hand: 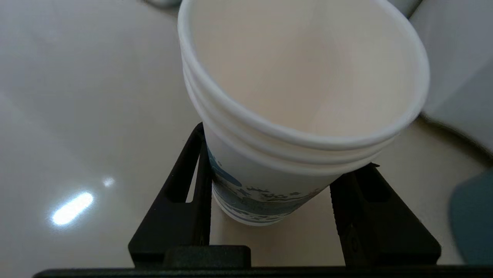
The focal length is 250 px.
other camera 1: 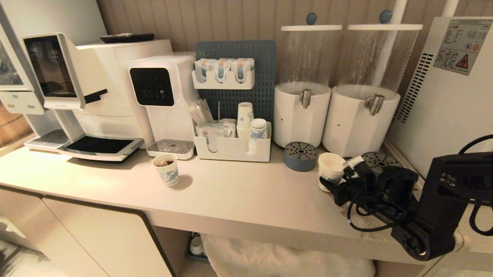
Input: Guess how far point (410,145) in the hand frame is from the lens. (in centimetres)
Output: 22.7 centimeters
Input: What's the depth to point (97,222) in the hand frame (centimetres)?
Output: 14.1 centimeters
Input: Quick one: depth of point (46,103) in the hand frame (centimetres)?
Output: 18.5 centimeters
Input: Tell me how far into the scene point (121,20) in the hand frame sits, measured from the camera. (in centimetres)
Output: 26.6 centimeters
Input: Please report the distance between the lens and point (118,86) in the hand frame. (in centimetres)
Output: 20.8 centimeters
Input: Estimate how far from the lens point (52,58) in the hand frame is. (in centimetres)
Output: 21.4 centimeters
